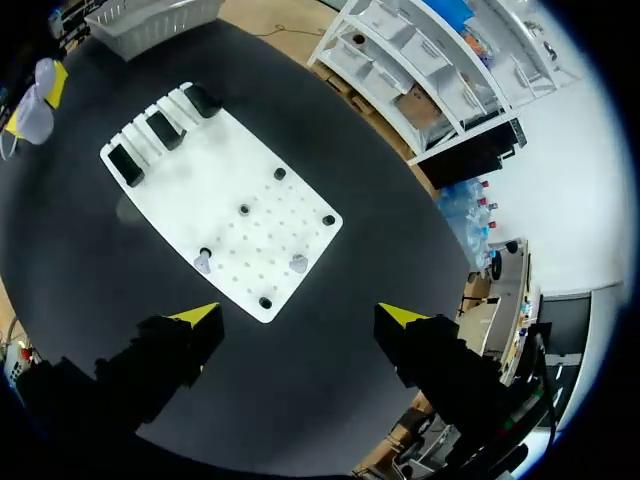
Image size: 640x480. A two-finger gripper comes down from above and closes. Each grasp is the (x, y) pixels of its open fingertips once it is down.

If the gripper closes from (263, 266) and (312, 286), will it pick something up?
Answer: No

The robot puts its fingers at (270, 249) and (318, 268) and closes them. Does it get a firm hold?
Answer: Yes

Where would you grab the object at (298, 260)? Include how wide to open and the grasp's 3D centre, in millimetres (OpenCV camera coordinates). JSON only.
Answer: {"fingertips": [[280, 256], [308, 266]], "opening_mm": 35, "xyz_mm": [-14, 31, 228]}

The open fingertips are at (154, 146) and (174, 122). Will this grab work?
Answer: Yes

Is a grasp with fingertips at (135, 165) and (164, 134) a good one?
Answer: No

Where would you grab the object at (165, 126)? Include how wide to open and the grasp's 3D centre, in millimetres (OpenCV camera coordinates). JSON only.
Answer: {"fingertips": [[153, 148], [180, 124]], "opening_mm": 43, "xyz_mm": [-159, -111, 184]}

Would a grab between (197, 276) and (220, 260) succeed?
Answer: Yes

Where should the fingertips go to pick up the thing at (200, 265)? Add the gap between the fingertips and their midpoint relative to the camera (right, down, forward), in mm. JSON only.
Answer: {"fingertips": [[186, 264], [221, 260]], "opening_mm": 36, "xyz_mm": [-102, 29, 190]}

